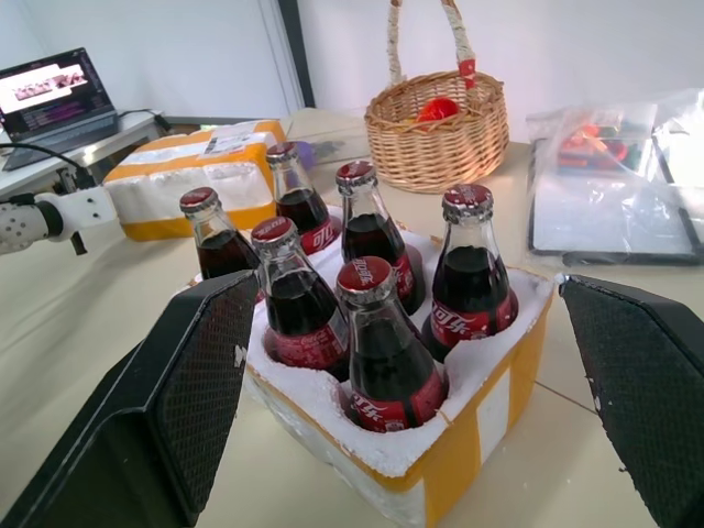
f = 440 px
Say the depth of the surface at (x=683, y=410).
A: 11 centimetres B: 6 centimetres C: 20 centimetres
B

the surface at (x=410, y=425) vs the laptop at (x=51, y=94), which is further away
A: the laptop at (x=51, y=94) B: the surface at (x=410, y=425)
A

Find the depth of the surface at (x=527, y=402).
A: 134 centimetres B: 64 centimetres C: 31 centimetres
C

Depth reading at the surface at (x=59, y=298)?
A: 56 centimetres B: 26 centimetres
A

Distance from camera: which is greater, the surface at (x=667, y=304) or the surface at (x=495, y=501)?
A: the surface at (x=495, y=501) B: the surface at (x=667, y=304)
A

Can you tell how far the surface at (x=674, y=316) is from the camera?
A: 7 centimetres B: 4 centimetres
A

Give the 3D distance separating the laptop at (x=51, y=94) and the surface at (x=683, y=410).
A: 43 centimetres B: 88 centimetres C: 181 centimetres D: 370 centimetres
C

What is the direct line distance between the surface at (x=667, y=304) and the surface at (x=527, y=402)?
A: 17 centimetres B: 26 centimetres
B

